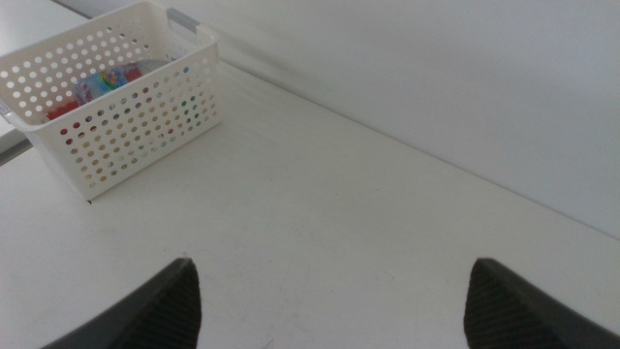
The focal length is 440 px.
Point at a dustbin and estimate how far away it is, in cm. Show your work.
Location: (146, 127)
Edges: (78, 26), (158, 159)
Span in the image = √((158 − 78)² + (159 − 26)²) = 155 px
Actual span ≈ 22.0 cm
Distance = focal length × actual span ÷ span in the image = 440 × 22.0 ÷ 155 = 62.5 cm
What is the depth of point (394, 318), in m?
0.476
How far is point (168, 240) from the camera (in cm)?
54.2
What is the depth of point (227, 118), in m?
0.707
